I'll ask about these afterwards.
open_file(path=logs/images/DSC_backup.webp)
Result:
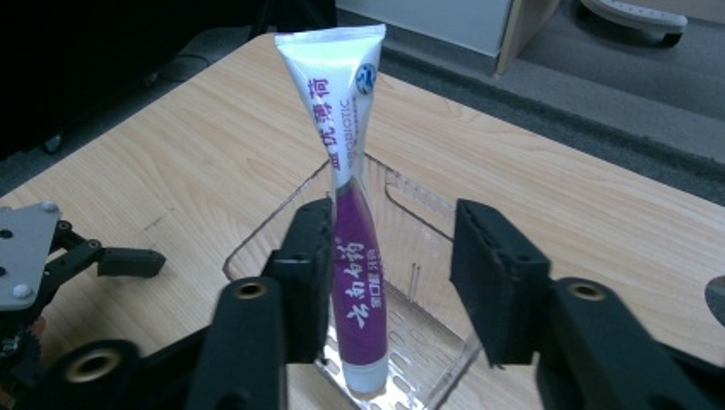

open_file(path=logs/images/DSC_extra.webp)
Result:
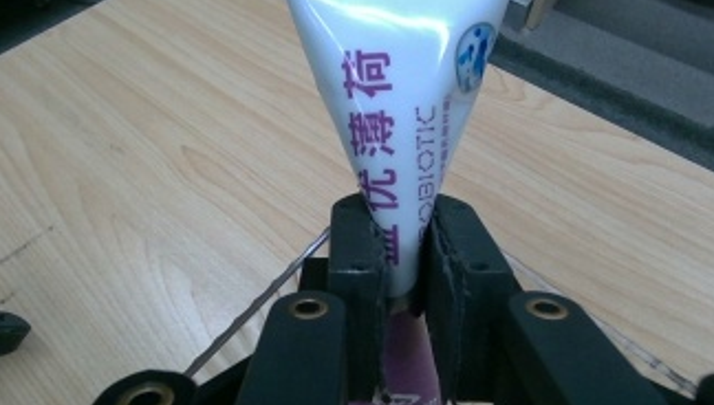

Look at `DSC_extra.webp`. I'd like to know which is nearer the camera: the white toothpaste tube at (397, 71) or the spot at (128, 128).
the white toothpaste tube at (397, 71)

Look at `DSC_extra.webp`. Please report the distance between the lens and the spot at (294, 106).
~11.9 inches

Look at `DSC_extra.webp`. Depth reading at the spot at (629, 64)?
~48.5 inches

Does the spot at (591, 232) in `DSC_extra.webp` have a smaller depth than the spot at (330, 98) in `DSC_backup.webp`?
no

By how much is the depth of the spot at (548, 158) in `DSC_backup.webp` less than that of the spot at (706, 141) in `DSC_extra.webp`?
29.8 inches

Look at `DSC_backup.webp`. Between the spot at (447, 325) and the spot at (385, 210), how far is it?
~3.9 inches

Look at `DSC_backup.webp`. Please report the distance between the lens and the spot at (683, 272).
~10.4 inches

